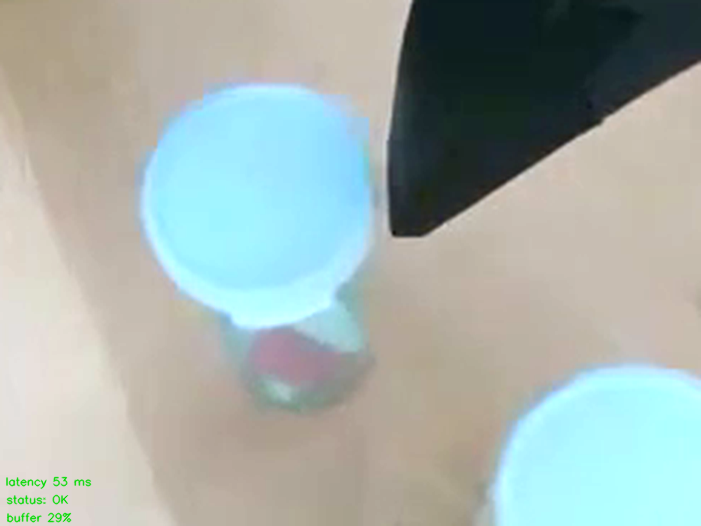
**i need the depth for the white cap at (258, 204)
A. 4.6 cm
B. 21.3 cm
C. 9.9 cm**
C.

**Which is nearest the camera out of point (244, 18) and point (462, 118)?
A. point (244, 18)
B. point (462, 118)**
B.

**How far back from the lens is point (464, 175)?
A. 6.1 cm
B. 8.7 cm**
B.

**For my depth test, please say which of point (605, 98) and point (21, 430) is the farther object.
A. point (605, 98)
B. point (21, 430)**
B.

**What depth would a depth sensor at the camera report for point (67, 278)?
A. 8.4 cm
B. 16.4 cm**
B.

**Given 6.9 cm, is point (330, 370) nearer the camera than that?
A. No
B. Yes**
A.

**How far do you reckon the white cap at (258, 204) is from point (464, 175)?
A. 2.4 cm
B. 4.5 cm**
A.

